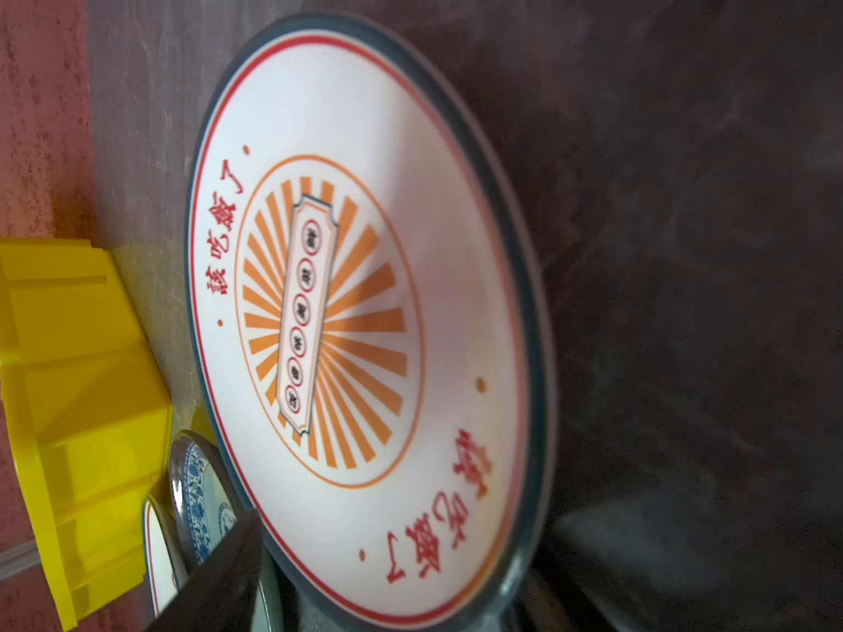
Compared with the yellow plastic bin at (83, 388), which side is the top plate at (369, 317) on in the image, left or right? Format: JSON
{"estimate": "right"}
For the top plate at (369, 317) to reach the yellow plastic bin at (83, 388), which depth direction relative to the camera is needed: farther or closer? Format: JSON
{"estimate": "farther"}
